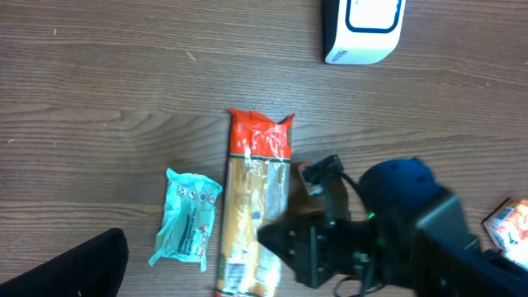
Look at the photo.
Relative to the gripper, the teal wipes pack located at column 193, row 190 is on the left.
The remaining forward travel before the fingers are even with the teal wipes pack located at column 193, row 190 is 22 centimeters.
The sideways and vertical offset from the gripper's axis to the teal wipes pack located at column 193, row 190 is 9 centimeters left and 13 centimeters down.
